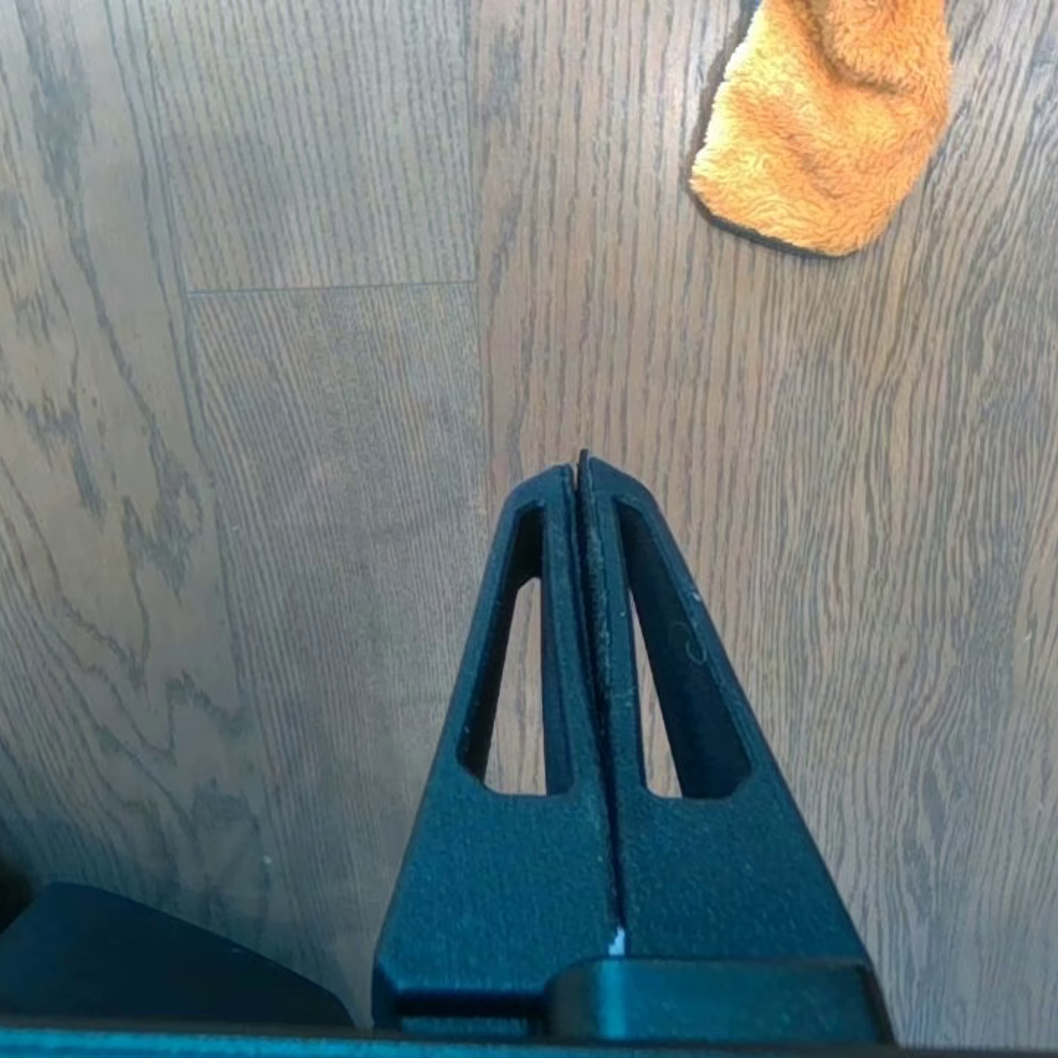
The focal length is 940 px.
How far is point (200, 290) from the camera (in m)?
0.41
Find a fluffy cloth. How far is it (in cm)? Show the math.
Pixel: (826, 122)
Edges: (723, 78), (935, 145)
Apparent size = √((935 - 723)² + (145 - 78)²) = 222 px
Physical size ≈ 8.3 cm
Depth = focal length × physical size / apparent size = 940 × 8.3 / 222 = 35.1 cm
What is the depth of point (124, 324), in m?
0.41
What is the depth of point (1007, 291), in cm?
40.0
